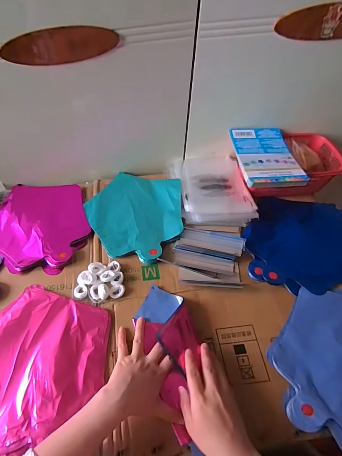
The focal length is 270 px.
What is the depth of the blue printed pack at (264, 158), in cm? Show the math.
Edge pixels: (229, 130), (308, 180)
Real size ~ 20.0 cm
Apparent size = sqrt((308 - 229)**2 + (180 - 130)**2) = 93 px
Distance = focal length * real size / apparent size = 270 * 20.0 / 93 = 58.1 cm
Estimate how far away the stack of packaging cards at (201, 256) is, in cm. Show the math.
Edge pixels: (162, 255), (240, 255)
Real size ~ 15.2 cm
Apparent size = 240 - 162 = 78 px
Distance = focal length * real size / apparent size = 270 * 15.2 / 78 = 52.6 cm
